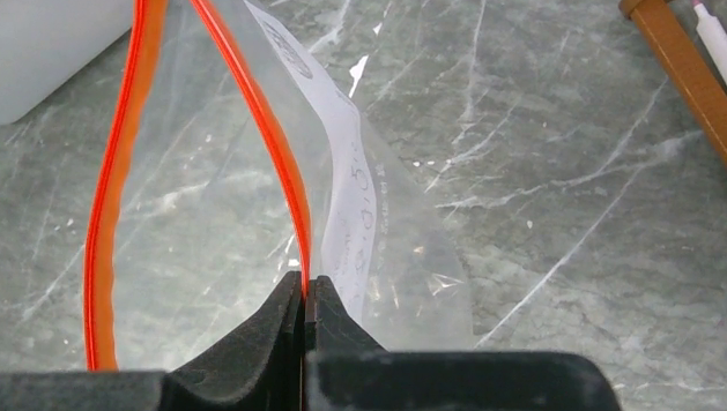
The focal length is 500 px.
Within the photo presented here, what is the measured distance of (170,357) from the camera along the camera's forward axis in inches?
15.21

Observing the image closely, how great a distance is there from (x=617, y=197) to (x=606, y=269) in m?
0.052

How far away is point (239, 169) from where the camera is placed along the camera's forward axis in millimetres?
407

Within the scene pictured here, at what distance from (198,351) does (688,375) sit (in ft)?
1.146

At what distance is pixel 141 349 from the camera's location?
1.280 feet

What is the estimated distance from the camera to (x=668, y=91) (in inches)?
14.85

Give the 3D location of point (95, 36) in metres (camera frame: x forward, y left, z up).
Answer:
(0.407, 0.225, 0.142)

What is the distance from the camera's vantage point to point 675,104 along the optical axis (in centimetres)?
37.5

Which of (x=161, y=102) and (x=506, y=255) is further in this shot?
(x=161, y=102)

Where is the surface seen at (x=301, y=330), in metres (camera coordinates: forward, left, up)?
(0.107, 0.014, -0.027)

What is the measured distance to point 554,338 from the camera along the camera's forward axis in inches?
14.04

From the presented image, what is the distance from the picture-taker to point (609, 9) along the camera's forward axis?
39.2cm

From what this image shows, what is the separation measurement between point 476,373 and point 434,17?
410mm

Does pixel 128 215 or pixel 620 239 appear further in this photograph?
pixel 128 215

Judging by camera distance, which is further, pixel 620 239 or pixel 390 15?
pixel 390 15

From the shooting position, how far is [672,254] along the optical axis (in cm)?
35.8

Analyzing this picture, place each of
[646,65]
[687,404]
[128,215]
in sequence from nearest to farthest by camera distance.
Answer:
[687,404] → [646,65] → [128,215]

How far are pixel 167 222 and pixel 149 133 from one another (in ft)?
0.265

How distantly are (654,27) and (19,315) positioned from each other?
0.546 meters

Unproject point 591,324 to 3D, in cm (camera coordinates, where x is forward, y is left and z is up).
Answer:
(35.6, -15.7, -8.3)

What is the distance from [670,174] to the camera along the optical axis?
367mm

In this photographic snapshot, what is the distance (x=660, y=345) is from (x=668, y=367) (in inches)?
0.58

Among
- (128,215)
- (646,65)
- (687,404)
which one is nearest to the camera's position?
(687,404)
